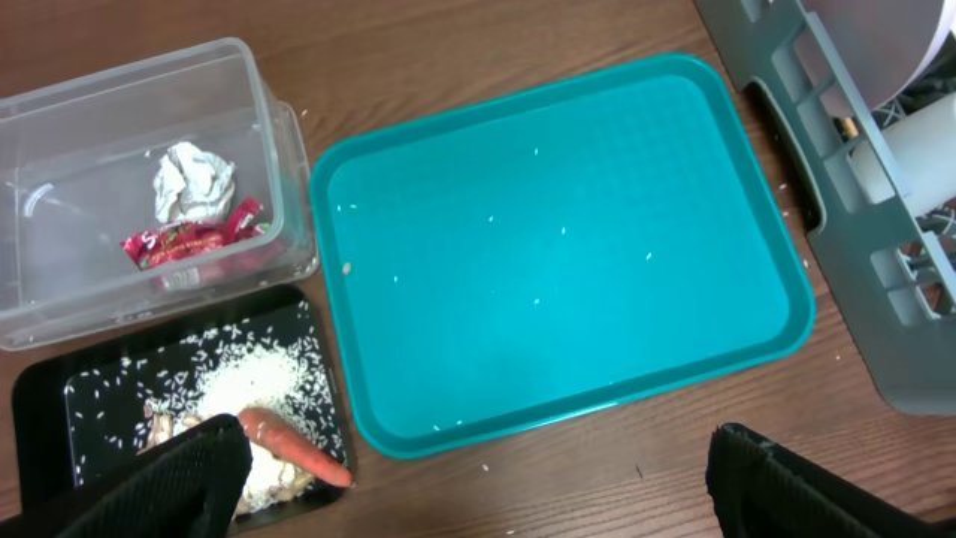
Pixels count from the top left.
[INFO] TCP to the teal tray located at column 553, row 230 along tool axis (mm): 354
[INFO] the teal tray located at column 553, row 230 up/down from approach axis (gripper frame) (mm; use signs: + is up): -95
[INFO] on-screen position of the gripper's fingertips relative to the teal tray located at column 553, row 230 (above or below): below
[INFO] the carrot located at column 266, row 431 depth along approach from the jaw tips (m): 0.23
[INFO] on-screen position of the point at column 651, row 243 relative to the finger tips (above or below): above
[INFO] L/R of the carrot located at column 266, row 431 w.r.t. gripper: left
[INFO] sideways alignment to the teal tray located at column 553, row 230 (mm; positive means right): 68
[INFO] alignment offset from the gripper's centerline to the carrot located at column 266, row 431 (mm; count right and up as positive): (-177, -223)
